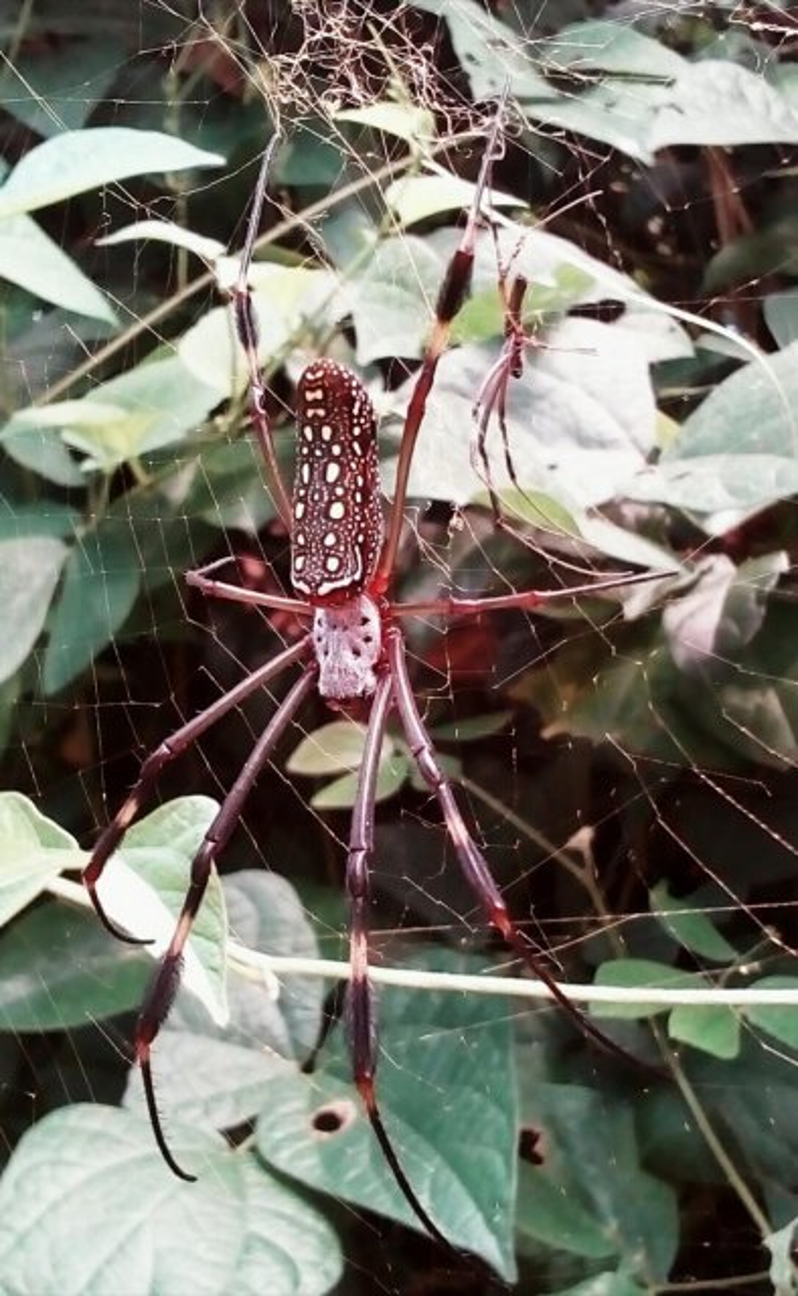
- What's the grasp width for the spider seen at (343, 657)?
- That'd be about 4.4 cm.
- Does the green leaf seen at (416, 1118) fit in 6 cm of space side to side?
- Yep.
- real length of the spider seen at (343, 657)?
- I'd guess 10.8 cm.
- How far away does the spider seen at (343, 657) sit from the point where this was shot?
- The depth is 21.0 cm.
